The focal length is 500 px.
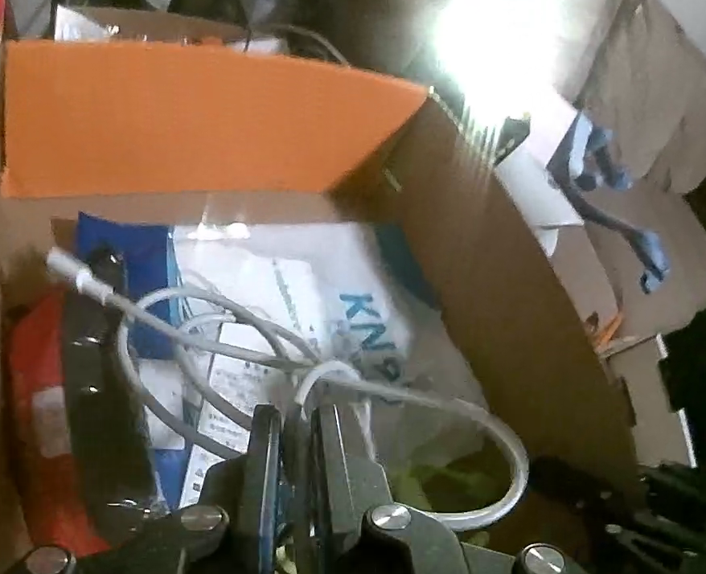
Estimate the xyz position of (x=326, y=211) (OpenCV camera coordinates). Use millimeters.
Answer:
(-16, -48, 315)

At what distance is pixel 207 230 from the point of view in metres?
0.258

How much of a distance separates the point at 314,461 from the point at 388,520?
0.027 meters

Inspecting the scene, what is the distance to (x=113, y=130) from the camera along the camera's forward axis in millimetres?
208

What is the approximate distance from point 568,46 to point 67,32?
0.925 metres

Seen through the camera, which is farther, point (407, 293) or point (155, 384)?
point (407, 293)

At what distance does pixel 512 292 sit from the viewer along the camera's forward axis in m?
0.264

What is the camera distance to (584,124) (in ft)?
3.321

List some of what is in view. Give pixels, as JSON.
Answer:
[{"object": "bundled white charging cable", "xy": [169, 313]}]

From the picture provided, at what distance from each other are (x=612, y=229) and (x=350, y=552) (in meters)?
1.140

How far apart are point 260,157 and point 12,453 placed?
0.201 m

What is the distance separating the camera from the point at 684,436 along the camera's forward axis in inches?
15.15

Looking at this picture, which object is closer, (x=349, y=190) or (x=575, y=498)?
(x=575, y=498)

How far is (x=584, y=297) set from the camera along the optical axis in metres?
0.850

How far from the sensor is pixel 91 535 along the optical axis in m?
0.118

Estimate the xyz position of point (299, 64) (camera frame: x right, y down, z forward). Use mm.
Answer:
(-24, -110, 227)

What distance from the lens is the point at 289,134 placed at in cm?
26.6

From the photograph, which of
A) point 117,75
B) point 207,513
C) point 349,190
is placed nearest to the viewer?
point 207,513
